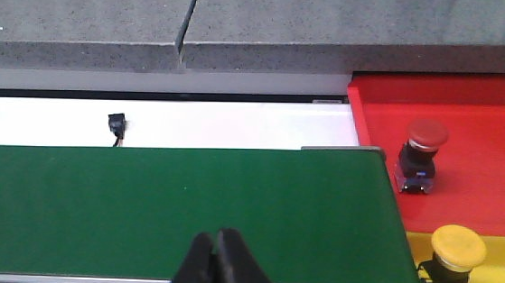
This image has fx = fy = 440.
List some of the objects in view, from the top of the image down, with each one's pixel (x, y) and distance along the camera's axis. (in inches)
- small black connector: [117, 122]; 22.6 in
- red tray: [468, 190]; 18.5 in

